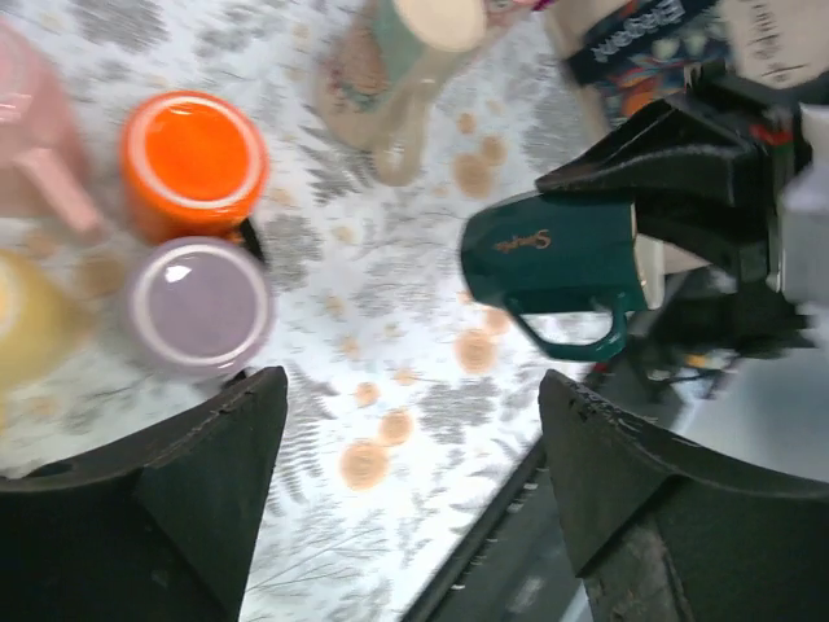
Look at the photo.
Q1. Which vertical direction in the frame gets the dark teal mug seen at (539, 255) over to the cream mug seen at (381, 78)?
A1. Up.

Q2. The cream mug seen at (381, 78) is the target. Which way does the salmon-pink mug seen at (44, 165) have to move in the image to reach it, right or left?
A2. Right.

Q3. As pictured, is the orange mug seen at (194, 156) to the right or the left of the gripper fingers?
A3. Left.

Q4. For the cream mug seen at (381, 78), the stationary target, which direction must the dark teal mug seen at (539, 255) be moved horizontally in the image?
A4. Left.

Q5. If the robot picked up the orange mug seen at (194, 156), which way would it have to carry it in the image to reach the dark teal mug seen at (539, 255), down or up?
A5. Down.

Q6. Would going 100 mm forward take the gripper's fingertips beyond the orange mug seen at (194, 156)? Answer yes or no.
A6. No.

